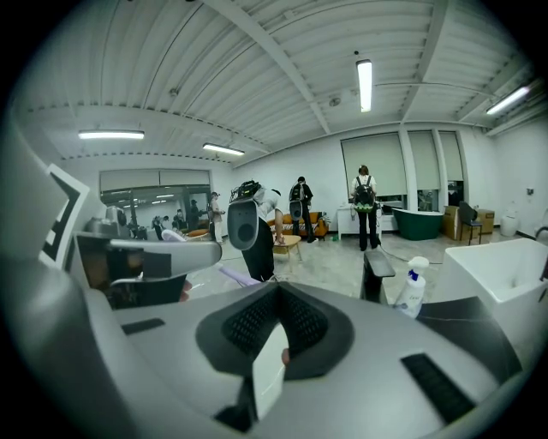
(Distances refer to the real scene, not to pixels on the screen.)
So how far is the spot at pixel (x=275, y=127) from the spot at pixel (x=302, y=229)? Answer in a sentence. It's about 2.58 meters.
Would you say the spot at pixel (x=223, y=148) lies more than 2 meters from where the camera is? Yes
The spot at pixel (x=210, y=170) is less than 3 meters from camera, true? No
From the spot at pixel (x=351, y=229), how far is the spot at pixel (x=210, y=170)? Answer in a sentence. It's about 4.67 meters.
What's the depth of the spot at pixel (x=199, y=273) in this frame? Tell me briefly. 1.98 meters or so.
